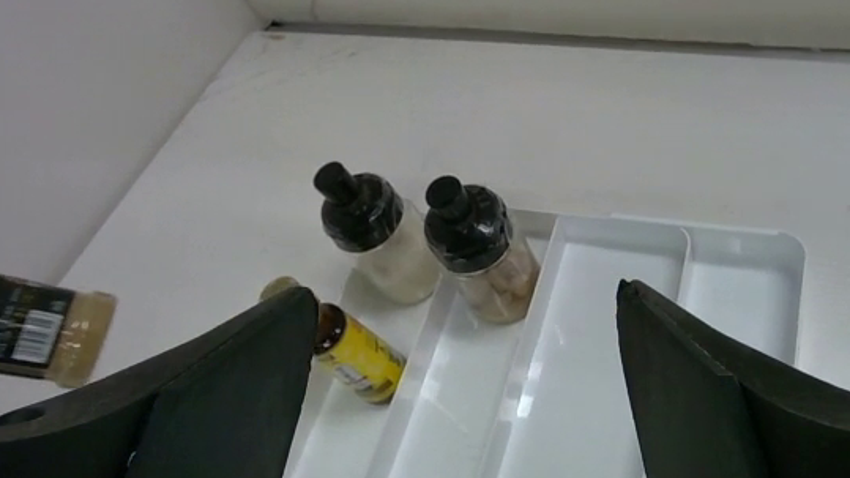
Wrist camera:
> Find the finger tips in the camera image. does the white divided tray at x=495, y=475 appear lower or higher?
lower
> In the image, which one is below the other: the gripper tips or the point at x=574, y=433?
the point at x=574, y=433
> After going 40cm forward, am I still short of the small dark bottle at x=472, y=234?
no
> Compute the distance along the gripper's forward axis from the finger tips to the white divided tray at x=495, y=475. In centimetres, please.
roughly 5.5cm
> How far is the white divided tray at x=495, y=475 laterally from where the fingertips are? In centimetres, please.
right by 1.1cm
